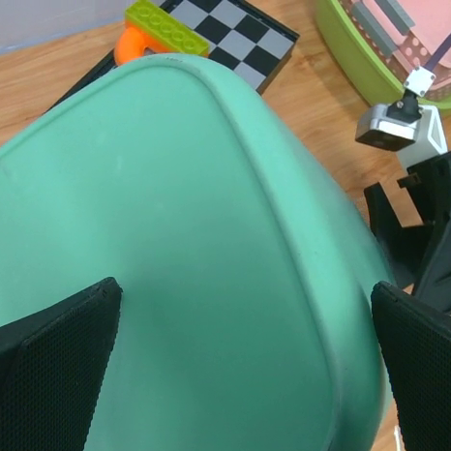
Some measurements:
**How far is the basket @ 405,29 from my fingertips? Give it in cm. Tell me briefly.**
Distance from the claw tips to the basket @ 405,29 is estimated at 43.6 cm.

